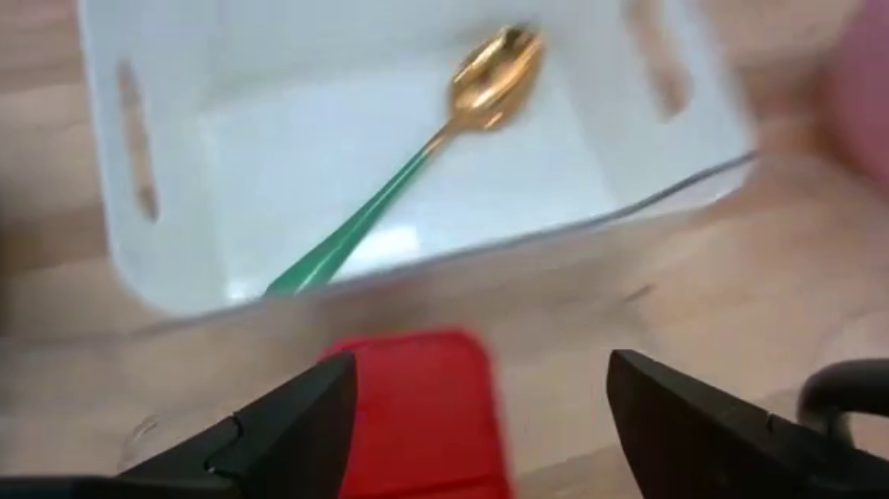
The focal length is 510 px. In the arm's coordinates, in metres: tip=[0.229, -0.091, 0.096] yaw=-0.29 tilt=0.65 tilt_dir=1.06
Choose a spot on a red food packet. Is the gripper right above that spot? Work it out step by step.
Red food packet: at (409, 421)
Going straight down, the gripper lands at: (473, 381)
Error right in the picture: about -0.016 m
Error up in the picture: about -0.010 m
Picture right, in the arm's axes = (cos(yaw), sin(yaw)) = (cos(-0.29), sin(-0.29)) = (0.958, -0.286)
Picture up, in the arm's axes = (-sin(yaw), cos(yaw)) = (0.286, 0.958)
Move = error right * picture right + error up * picture up = -0.016 * (0.958, -0.286) + (-0.010) * (0.286, 0.958) = (-0.018, -0.005) m
Target = tip + move = (0.229, -0.091) + (-0.018, -0.005) = (0.211, -0.096) m
Distance to move = sqrt((-0.018)^2 + (-0.005)^2) = 0.019 m
Lined up (within 0.02 m)? 0.019 < 0.02, so yes
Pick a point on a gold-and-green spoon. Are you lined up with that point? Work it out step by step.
Gold-and-green spoon: at (428, 148)
Going straight down, the gripper lands at: (473, 381)
Error right in the picture: about -0.002 m
Error up in the picture: about 0.112 m
Picture right, in the arm's axes = (cos(yaw), sin(yaw)) = (cos(-0.29), sin(-0.29)) = (0.958, -0.286)
Picture up, in the arm's axes = (-sin(yaw), cos(yaw)) = (0.286, 0.958)
Move = error right * picture right + error up * picture up = -0.002 * (0.958, -0.286) + 0.112 * (0.286, 0.958) = (0.030, 0.108) m
Target = tip + move = (0.229, -0.091) + (0.030, 0.108) = (0.259, 0.017) m
Distance to move = sqrt(0.030^2 + 0.108^2) = 0.112 m
Lined up (within 0.02 m)? 0.112 >= 0.02, so no
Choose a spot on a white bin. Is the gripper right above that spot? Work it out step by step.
White bin: at (161, 281)
Going straight down, the gripper lands at: (473, 381)
Error right in the picture: about -0.087 m
Error up in the picture: about 0.030 m
Picture right, in the arm's axes = (cos(yaw), sin(yaw)) = (cos(-0.29), sin(-0.29)) = (0.958, -0.286)
Picture up, in the arm's axes = (-sin(yaw), cos(yaw)) = (0.286, 0.958)
Move = error right * picture right + error up * picture up = -0.087 * (0.958, -0.286) + 0.030 * (0.286, 0.958) = (-0.075, 0.054) m
Target = tip + move = (0.229, -0.091) + (-0.075, 0.054) = (0.154, -0.037) m
Distance to move = sqrt((-0.075)^2 + 0.054^2) = 0.092 m
Lined up (within 0.02 m)? 0.092 >= 0.02, so no
